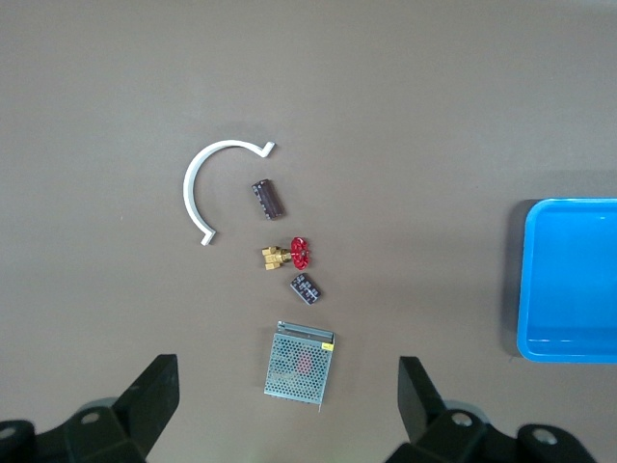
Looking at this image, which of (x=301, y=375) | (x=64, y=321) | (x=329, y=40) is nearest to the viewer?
(x=329, y=40)

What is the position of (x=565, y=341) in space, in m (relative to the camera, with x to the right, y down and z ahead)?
(0.422, 0.177, 0.616)

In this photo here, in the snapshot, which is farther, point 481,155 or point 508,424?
point 508,424

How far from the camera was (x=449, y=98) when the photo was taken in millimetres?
581

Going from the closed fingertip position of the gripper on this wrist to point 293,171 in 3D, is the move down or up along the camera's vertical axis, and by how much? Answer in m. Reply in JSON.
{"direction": "up", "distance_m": 0.167}

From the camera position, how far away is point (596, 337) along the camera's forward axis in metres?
0.615

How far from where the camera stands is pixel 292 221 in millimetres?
620

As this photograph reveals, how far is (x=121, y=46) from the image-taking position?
1.953ft

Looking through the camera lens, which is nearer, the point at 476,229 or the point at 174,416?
the point at 476,229

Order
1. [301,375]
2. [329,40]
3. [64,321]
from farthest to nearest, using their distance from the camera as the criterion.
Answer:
[64,321] → [301,375] → [329,40]

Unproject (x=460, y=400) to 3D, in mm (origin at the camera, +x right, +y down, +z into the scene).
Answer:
(259, 288, 646)

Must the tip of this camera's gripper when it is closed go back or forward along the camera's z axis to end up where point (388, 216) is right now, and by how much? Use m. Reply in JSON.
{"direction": "forward", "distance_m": 0.446}

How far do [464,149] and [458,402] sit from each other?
16.97 inches

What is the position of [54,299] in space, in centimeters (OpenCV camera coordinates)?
(-45.7, 11.3, 65.8)

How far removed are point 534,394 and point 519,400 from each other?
28mm

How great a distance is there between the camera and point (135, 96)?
1.984ft

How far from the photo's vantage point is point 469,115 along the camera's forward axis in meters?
0.582

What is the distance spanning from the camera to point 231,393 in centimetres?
66.6

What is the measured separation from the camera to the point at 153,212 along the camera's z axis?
0.629 metres

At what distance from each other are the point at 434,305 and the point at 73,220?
63.2 centimetres

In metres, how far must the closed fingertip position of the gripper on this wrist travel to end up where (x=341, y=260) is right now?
0.465

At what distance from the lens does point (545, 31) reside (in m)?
0.561

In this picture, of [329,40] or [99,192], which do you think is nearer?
[329,40]

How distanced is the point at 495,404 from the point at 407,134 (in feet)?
1.596

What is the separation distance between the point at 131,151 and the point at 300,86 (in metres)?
0.299

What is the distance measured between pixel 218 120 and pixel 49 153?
296 millimetres

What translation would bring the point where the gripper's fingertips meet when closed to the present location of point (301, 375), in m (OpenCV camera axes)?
(-0.007, 0.170, 0.455)
